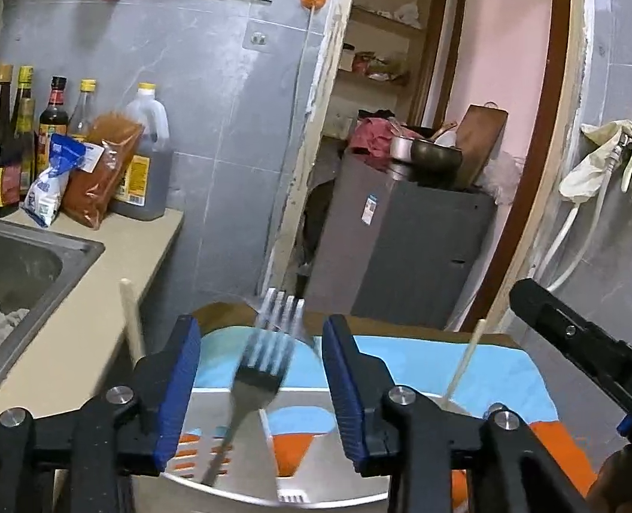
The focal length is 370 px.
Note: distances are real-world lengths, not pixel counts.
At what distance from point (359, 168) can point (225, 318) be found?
3.713ft

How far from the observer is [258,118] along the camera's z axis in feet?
2.249

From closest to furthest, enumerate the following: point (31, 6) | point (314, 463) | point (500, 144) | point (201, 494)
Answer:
point (201, 494)
point (314, 463)
point (31, 6)
point (500, 144)

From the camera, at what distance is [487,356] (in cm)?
48.4

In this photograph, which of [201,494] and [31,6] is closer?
[201,494]

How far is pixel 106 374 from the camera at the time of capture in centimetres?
29.7

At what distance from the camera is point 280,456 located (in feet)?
0.884

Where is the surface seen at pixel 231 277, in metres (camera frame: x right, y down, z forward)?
(-0.190, 0.048, 0.814)

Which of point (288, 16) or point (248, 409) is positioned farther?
point (288, 16)

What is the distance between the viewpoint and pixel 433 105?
1.890 m

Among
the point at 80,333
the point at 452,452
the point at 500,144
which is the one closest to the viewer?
the point at 452,452

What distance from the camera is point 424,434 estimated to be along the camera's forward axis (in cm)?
7.1

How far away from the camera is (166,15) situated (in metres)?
0.558

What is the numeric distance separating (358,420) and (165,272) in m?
0.777

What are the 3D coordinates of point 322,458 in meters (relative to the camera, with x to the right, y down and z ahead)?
(0.009, 0.134, 0.219)

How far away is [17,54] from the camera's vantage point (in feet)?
1.656

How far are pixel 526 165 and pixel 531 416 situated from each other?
2.726 ft

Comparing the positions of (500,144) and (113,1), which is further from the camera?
(500,144)

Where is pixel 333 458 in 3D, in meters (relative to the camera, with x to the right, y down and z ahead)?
(0.016, 0.134, 0.218)

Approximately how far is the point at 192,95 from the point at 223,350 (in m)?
0.517

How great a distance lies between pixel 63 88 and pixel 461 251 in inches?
53.97

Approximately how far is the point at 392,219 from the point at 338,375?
1.153m

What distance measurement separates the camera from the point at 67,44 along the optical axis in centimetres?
53.2
